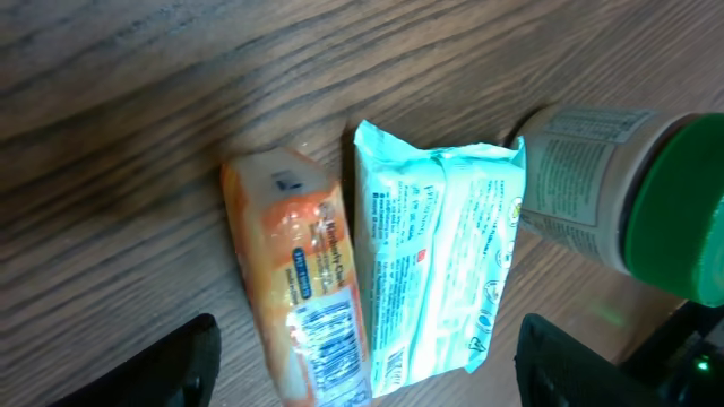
Prompt: Teleop here, how wide is the barcode at <328, 322> so I can set the jaws?
Response: 0.014 metres

Prompt: Which sits closer to the camera, the packet at <441, 193> or the barcode at <328, 322>, in this frame?
A: the packet
B: the barcode
Response: B: the barcode

